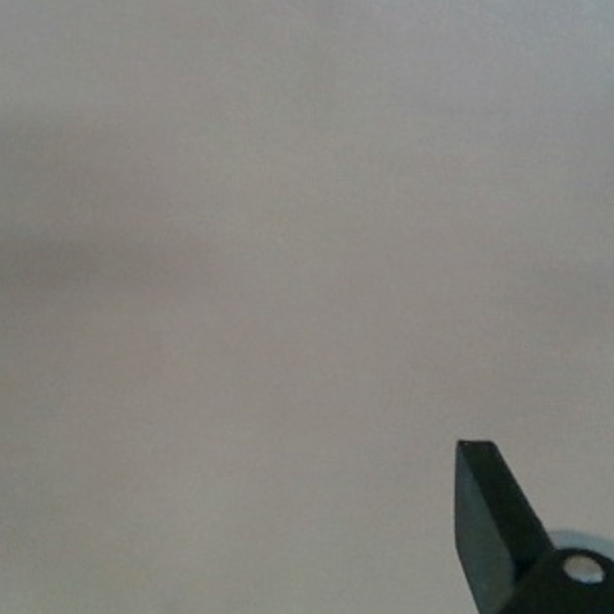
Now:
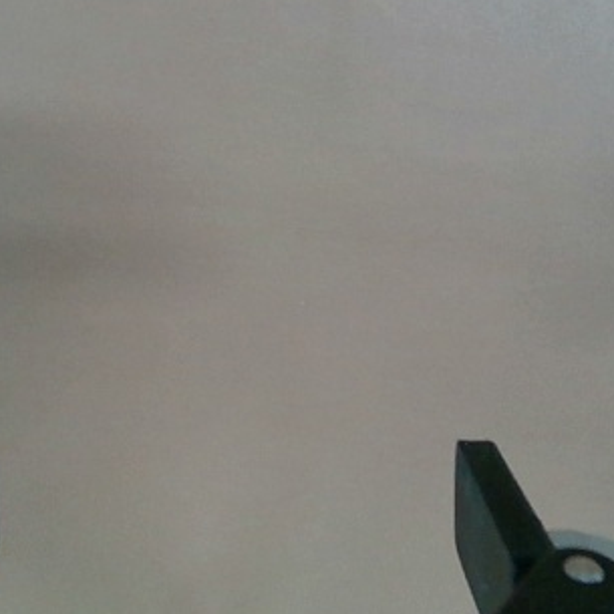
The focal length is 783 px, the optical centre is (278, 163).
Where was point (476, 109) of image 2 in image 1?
[463, 106]
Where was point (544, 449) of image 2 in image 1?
[538, 446]
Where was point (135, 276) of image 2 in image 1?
[126, 278]
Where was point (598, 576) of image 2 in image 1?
on the gripper
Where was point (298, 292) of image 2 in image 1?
[289, 292]
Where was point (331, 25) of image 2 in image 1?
[317, 24]
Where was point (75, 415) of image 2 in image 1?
[68, 418]
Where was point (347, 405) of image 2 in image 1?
[340, 404]
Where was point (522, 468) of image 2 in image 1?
[517, 464]
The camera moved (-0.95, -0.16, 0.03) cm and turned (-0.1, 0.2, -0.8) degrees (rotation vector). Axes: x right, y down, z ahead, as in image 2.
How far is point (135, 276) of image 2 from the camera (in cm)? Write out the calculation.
Match in image 1: (126, 278)
Lens distortion: small
Without the rotation = (126, 278) rotated by (0.1, -0.2, 0.8) degrees = (122, 275)
Disparity in x = 122 - 135 = -13 px
Pixels from centre = 122 - 278 = -156 px
Depth = (focal length · move right - pixels from centre · move ahead) / disparity = (783 · (-0.95) - (-156) · 0.03) / (-13) = (-743.85 - (-4.68)) / (-13) = -739.17 / (-13) = 56.9 cm
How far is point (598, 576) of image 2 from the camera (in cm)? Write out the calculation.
Match in image 1: it moves with the camera, so can't triangulate
Depth by eye ≈ 10.1 cm
